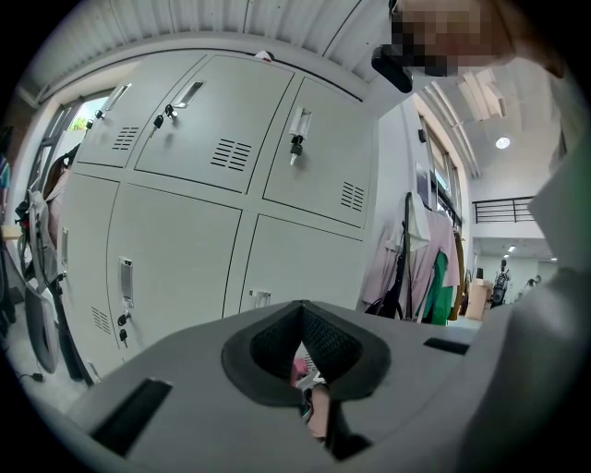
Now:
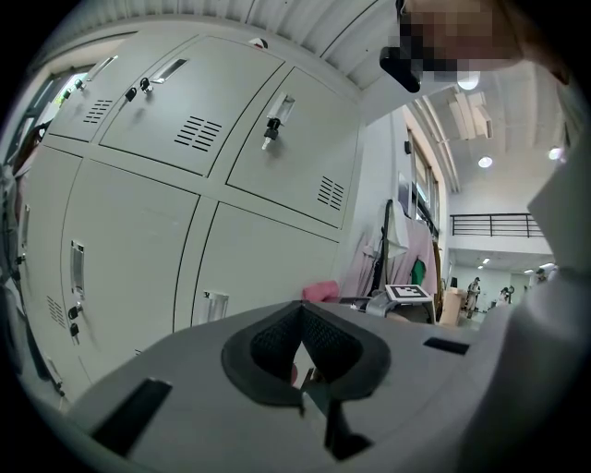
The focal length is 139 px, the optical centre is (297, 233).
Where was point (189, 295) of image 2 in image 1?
[237, 294]
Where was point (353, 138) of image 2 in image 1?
[368, 140]
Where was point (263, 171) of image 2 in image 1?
[293, 184]
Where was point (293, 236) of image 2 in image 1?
[322, 238]
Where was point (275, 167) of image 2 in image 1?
[303, 179]
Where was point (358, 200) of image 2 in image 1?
[377, 195]
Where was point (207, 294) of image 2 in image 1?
[251, 292]
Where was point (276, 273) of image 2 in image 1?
[310, 272]
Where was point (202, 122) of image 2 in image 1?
[233, 144]
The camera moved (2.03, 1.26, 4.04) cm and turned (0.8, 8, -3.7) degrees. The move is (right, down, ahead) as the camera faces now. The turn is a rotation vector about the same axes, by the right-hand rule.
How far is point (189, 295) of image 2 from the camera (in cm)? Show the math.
Match in image 1: (237, 294)
Lens distortion: too large to triangulate
Depth by eye ~ 18.4 cm
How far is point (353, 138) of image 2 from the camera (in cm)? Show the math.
Match in image 1: (368, 140)
Lens distortion: too large to triangulate
Depth by eye ~ 34.6 cm
